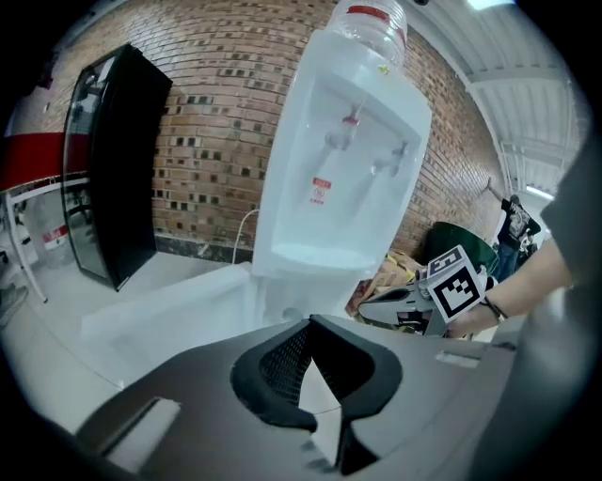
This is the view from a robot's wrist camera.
is the point at x=245, y=329 further away than 9 in from cam
Write 1 for yes and 0 for no.

1

Pick the farther one: the point at x=401, y=172 or the point at x=400, y=204.

The point at x=400, y=204.

How distant is the dispenser at x=338, y=169 from the point at x=350, y=183 (inches)?

1.4 in.

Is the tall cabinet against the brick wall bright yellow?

No, the tall cabinet against the brick wall is black.

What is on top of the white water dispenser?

A clear water bottle.

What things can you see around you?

I can see a water dispenser with a bottle, a black cabinet, a brick wall, a white table, a dark green bin, a cube with black-and-white markers, a person in the background and someone's arm.

Are the camera and the dispenser at x=338, y=169 less than 5.2 in apart? Write 1 for yes and 0 for no.

0

